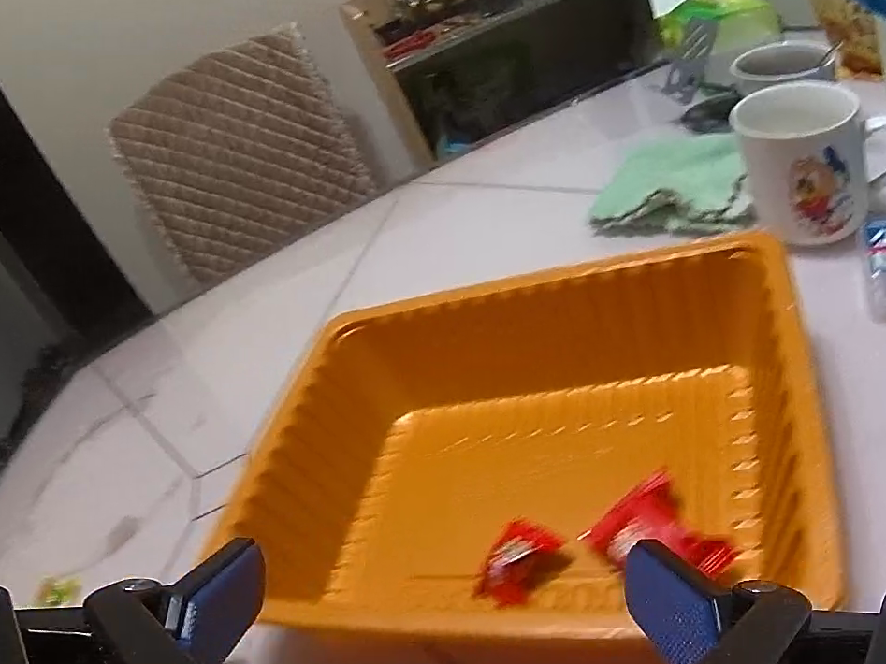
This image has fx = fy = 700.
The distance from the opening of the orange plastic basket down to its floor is 66 millimetres.
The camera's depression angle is 32 deg.
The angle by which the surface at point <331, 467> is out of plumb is 17 deg.
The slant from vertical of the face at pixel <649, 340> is 14 deg.
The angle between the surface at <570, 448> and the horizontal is 0 deg.
